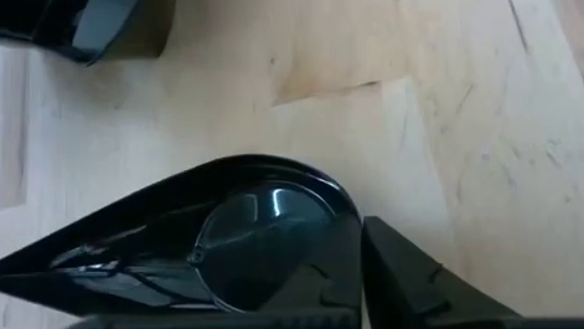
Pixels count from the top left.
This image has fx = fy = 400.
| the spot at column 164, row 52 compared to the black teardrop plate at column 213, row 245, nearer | The black teardrop plate at column 213, row 245 |
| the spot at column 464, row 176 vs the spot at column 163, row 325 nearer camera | The spot at column 163, row 325 |
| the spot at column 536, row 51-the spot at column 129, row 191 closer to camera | The spot at column 536, row 51 |
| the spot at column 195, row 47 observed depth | 14.0 cm |
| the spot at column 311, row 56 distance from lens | 12.9 cm |
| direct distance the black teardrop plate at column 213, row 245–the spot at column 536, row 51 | 10.9 cm |
